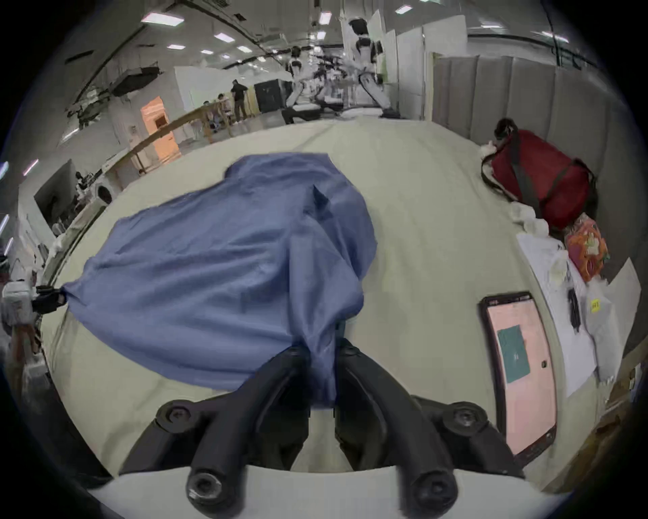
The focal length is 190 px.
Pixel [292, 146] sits 44.4 centimetres from the camera.
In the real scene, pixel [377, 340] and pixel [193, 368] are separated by 13.7 centimetres, point to point.
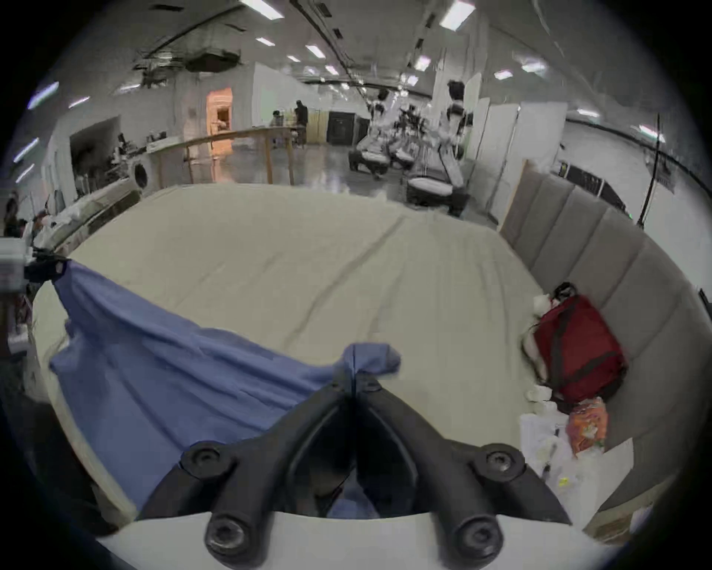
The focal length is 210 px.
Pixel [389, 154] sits 376.3 centimetres from the camera.
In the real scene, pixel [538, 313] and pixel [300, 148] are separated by 699.7 centimetres, point to point.
